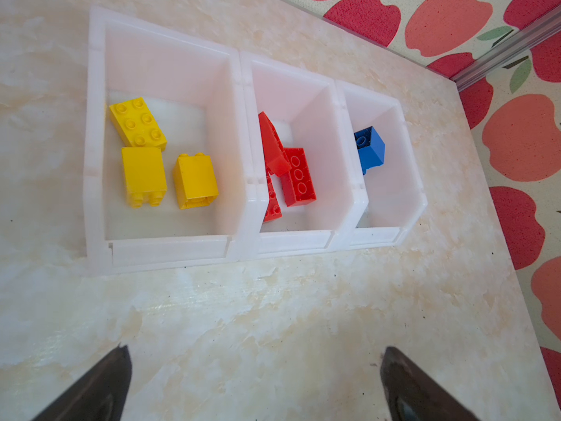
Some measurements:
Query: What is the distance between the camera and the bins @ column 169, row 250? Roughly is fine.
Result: 0.20 meters.
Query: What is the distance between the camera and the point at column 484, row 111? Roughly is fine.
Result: 0.72 meters.
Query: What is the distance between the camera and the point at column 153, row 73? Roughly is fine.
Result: 0.24 meters.
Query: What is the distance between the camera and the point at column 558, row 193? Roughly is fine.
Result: 0.61 meters.
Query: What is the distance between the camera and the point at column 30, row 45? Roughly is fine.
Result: 0.22 meters.
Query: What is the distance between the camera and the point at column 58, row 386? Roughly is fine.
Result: 0.18 meters.
